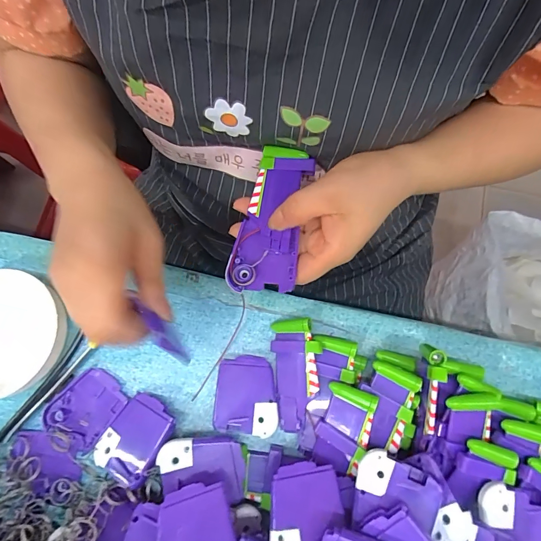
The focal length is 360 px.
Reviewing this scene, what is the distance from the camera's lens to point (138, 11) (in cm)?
20.4

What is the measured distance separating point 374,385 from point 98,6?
0.325 metres

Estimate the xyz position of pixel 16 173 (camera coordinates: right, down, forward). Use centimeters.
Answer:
(-81.4, -31.1, 115.0)

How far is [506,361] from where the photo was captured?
31.9 cm

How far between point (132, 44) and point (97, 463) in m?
0.304

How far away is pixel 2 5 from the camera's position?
26.1cm

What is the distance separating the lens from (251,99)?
0.249m

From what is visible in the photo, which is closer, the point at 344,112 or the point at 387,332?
the point at 344,112

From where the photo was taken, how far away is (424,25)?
0.672 ft

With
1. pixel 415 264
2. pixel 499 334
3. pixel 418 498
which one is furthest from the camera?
pixel 499 334

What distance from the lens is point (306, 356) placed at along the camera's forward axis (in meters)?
0.300

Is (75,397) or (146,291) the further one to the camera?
(75,397)

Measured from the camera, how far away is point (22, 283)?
1.017 feet

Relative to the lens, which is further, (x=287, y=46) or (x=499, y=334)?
(x=499, y=334)

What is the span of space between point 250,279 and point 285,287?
27mm

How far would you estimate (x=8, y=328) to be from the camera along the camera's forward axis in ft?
1.007

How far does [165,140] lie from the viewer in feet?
1.014

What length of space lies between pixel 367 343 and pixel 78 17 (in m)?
0.328

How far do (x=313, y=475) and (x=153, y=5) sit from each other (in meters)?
0.312

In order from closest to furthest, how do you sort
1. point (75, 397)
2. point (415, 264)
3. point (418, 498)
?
point (418, 498) < point (75, 397) < point (415, 264)

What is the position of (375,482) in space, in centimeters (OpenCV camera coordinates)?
(7.1, 14.2, 24.0)

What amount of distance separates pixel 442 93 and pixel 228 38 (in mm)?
140

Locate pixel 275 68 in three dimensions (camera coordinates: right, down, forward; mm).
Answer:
(3, -130, 232)
